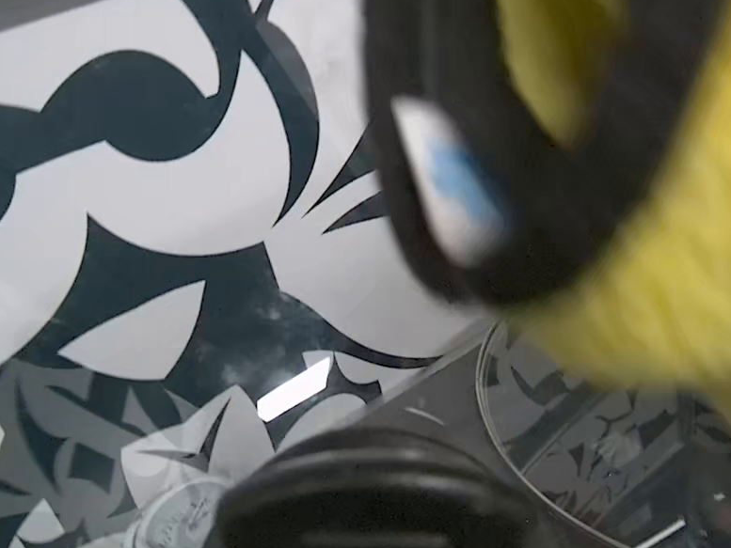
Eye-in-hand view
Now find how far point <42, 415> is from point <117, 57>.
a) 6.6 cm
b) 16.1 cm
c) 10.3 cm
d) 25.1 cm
d) 25.1 cm

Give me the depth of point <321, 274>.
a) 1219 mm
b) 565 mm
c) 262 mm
b) 565 mm

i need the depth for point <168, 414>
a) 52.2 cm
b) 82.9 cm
a) 52.2 cm

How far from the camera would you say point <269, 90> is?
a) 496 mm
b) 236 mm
a) 496 mm

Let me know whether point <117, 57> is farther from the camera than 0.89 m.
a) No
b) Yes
a) No

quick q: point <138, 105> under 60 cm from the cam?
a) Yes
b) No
a) Yes

